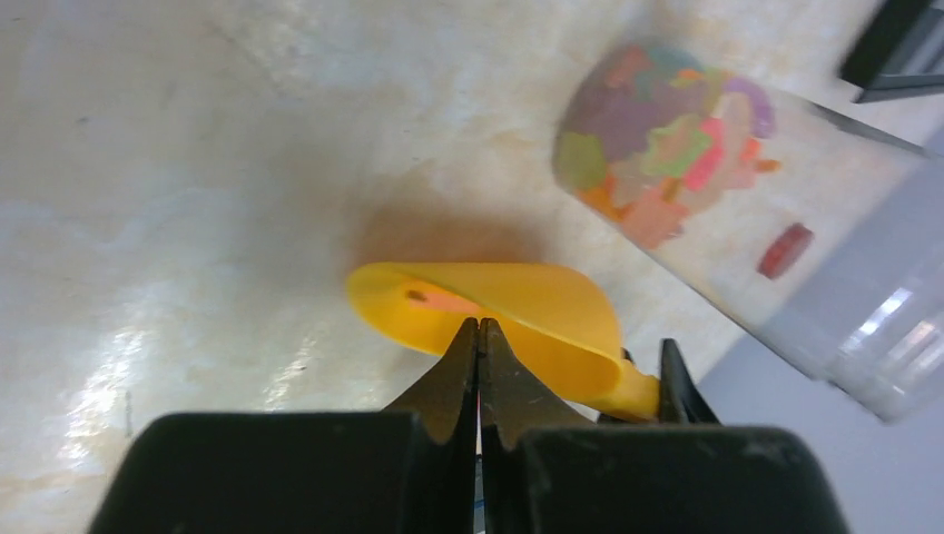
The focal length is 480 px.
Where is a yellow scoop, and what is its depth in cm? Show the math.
Pixel: (414, 299)
Edge pixels: (364, 265), (620, 351)
Size in pixels = √((620 − 364)² + (351 − 265)²) = 270 px
Physical size ≈ 9.3 cm
Depth = focal length × physical size / size in pixels = 480 × 9.3 / 270 = 16.5 cm
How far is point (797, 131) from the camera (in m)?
0.13
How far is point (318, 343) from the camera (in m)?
0.16
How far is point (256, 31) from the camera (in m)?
0.09
